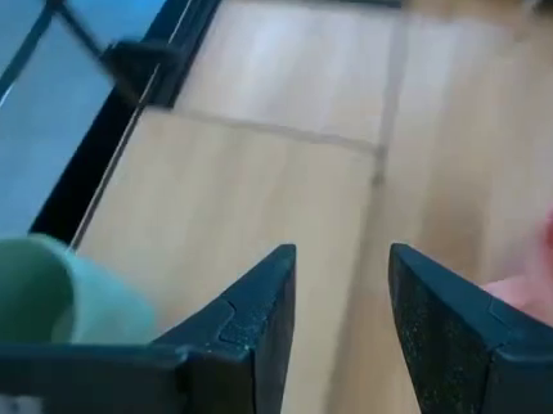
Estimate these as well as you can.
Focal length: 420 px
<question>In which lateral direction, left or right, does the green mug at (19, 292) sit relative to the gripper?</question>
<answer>I'm going with left.</answer>
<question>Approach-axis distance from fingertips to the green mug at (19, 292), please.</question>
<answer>About 8.3 cm along the axis.</answer>
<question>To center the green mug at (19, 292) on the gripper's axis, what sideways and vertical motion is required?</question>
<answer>It's 15.5 cm left and 6.8 cm down.</answer>
